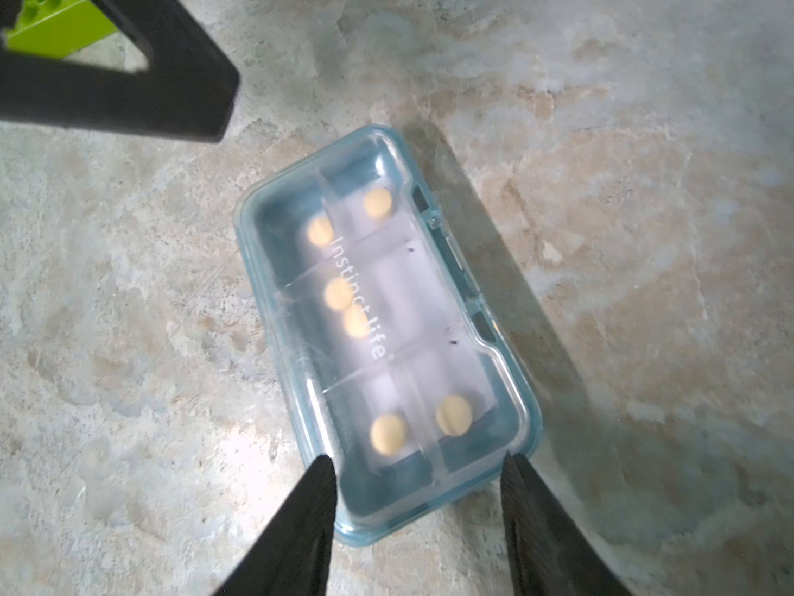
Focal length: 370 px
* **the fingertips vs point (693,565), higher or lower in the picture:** higher
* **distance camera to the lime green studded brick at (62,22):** 20 centimetres
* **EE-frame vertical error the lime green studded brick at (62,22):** up: 11 centimetres
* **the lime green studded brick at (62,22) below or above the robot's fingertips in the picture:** above
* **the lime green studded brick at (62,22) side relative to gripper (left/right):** left
